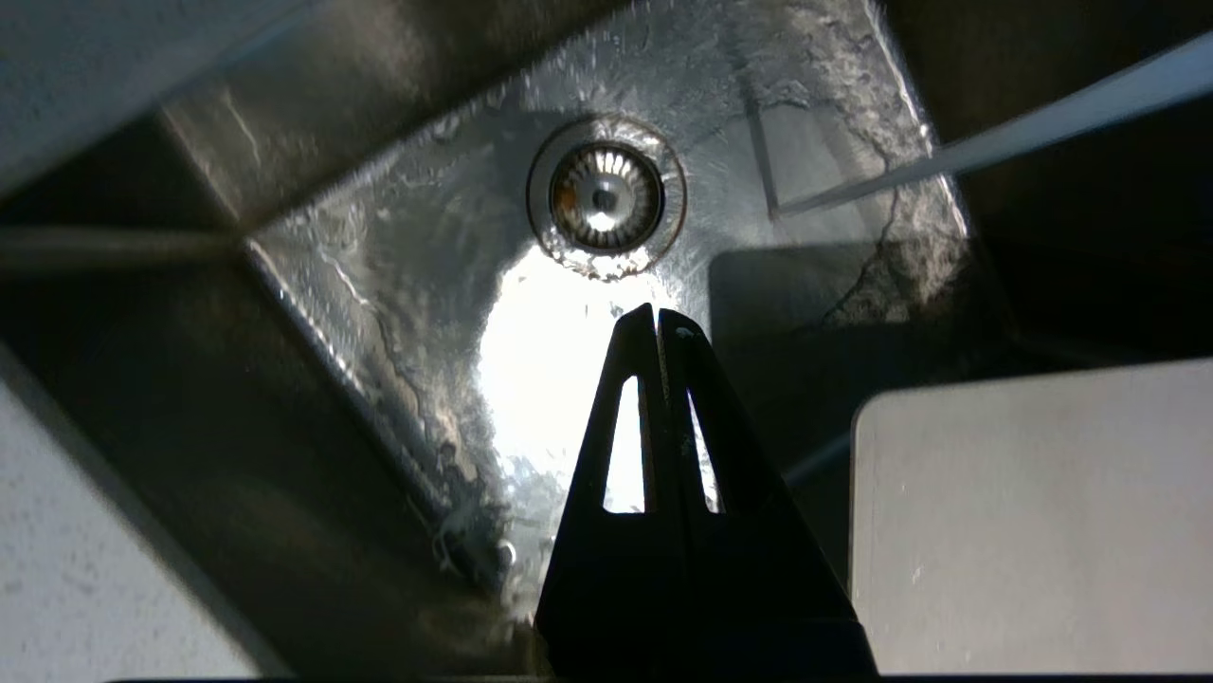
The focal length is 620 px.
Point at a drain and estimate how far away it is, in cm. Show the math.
Location: (604, 183)
Opposite edges: (606, 118), (606, 278)
Size in the image = 278 − 118 = 160 px
True size ≈ 10.8 cm
Distance = focal length × true size / size in the image = 620 × 10.8 / 160 = 41.9 cm
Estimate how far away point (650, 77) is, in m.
0.408
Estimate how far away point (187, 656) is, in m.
0.248
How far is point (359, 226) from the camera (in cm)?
41.0
